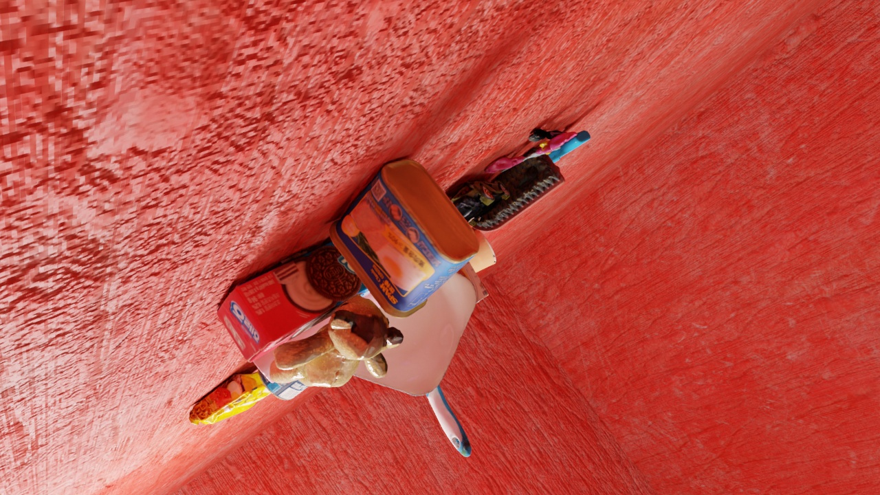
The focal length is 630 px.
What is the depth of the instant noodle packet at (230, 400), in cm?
93.2
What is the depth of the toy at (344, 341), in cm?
55.1
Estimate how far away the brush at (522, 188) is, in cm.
89.0
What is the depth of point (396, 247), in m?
0.480
